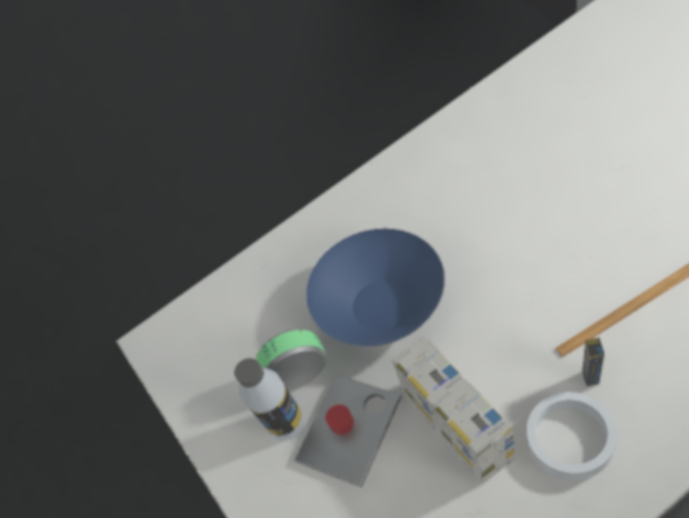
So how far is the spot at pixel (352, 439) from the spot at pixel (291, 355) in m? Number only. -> 0.12
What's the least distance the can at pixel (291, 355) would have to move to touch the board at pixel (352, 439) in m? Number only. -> 0.02
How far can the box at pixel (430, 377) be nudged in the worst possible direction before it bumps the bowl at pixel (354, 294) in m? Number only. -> 0.03
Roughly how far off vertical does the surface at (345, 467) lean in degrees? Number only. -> 90
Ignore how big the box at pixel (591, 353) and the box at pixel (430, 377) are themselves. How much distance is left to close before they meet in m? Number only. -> 0.12
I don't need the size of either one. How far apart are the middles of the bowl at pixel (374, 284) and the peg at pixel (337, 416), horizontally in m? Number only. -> 0.17
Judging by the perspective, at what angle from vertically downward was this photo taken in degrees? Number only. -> 39
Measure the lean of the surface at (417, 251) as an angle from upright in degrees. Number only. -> 41
